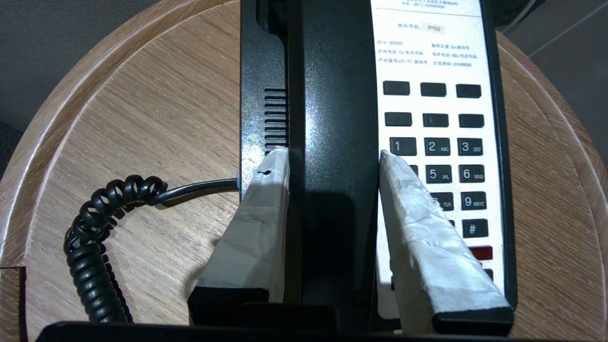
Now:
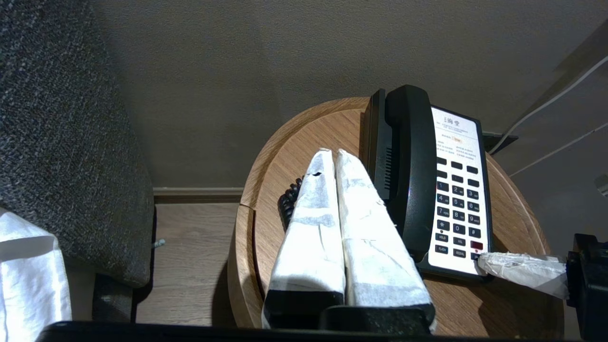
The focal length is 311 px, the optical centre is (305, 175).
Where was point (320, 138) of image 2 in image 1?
[158, 81]
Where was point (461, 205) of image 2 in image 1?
[446, 177]
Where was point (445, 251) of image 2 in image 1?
hidden
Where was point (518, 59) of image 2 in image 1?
out of view
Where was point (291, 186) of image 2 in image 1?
[82, 209]
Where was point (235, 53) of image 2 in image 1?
out of view
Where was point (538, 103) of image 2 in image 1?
out of view
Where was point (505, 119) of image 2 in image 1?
out of view
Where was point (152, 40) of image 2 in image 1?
out of view
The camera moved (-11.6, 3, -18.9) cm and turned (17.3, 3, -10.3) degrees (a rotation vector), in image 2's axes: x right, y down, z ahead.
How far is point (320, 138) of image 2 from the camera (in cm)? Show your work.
Same point in image 1: (158, 81)
Lens distortion: small
Corrected for the turn = (158, 81) rotated by (-17.3, -3, 10.3) degrees = (157, 151)
Parallax in x = 157 - 320 = -163 px
Pixels from centre = 157 - 305 = -148 px
Depth = (focal length * move right - pixels from centre * move ahead) / parallax = (311 * (-11.6) - (-148) * (-18.9)) / (-163) = (-3607.6 - 2797.2) / (-163) = -6404.8 / (-163) = 39.3 cm
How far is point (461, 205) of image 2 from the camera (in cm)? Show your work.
Same point in image 1: (446, 177)
Lens distortion: small
Corrected for the turn = (446, 177) rotated by (-17.3, -3, 10.3) degrees = (423, 298)
Parallax in y = 298 - 205 = 93 px
Pixels from centre = 298 - 175 = 123 px
Depth = (focal length * move down - pixels from centre * move ahead) / parallax = (311 * 3 - 123 * (-18.9)) / 93 = (933 - (-2324.7)) / 93 = 3257.7 / 93 = 35.0 cm
